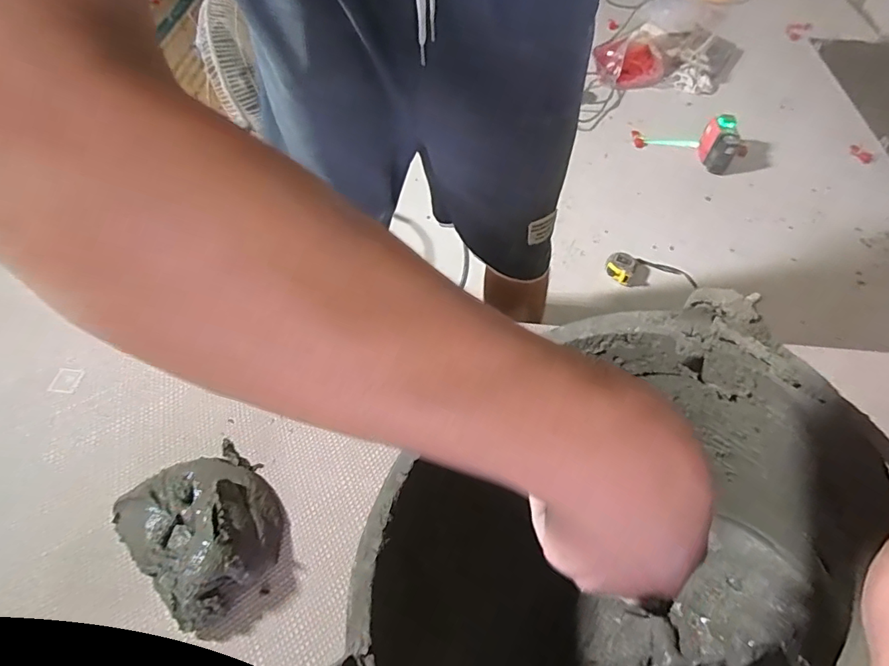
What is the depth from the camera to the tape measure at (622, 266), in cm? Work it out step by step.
Edge pixels: (607, 259), (634, 274)
Actual size across the line of sight: about 7.4 cm
Apparent size = sqrt((634 - 607)^2 + (274 - 259)^2) = 31 px
Focal length: about 470 px
Depth = focal length * actual size / apparent size = 470 * 7.4 / 31 = 112.2 cm
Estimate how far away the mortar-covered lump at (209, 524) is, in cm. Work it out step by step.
Edge pixels: (144, 479), (225, 615)
Actual size across the line of sight: about 17.2 cm
Apparent size = sqrt((225 - 144)^2 + (615 - 479)^2) = 158 px
Depth = focal length * actual size / apparent size = 470 * 17.2 / 158 = 51.2 cm
